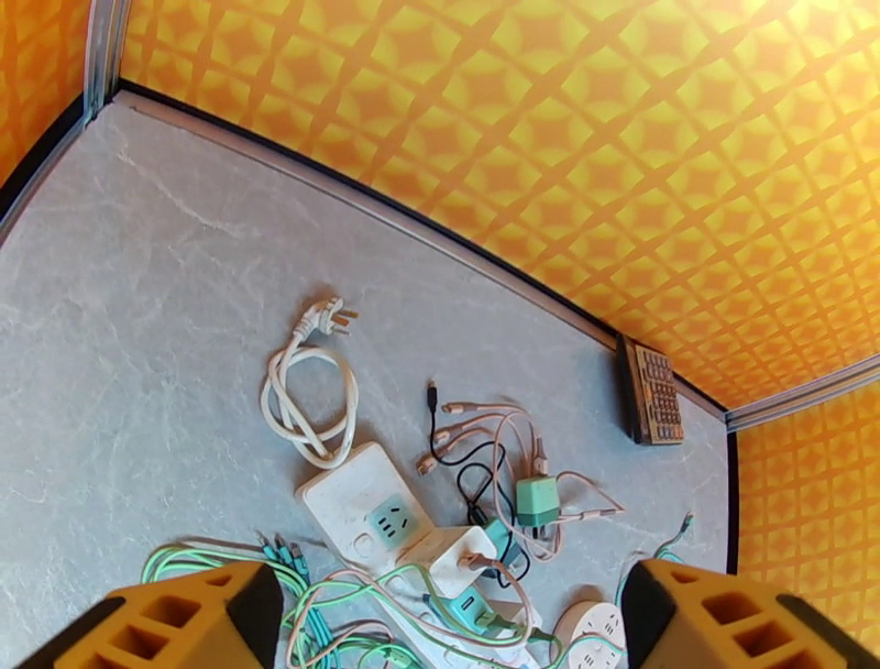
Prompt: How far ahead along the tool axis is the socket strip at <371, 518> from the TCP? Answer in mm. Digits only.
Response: 180

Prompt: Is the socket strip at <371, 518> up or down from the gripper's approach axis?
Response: down

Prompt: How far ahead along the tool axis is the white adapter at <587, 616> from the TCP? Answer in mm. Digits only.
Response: 178

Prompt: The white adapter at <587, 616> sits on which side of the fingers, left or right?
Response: right

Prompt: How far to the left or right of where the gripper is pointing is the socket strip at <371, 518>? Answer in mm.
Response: left by 57

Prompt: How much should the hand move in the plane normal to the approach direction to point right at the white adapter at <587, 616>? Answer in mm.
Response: right by 150; down by 351

